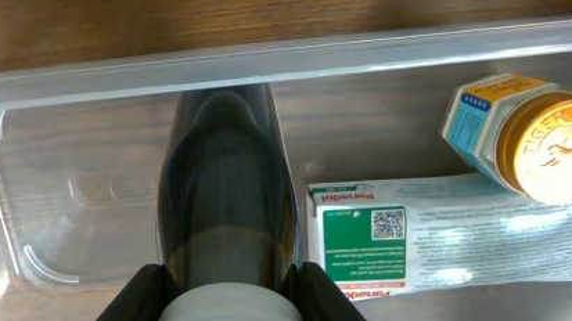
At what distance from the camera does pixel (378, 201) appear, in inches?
Roughly 7.7 in
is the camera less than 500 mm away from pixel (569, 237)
Yes
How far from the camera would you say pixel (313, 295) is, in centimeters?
Roughly 8.1 cm
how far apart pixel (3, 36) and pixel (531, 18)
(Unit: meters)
Roughly 0.233 m
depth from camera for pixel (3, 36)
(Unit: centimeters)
Roughly 17.6 cm
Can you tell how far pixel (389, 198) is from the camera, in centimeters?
Roughly 19.8 cm
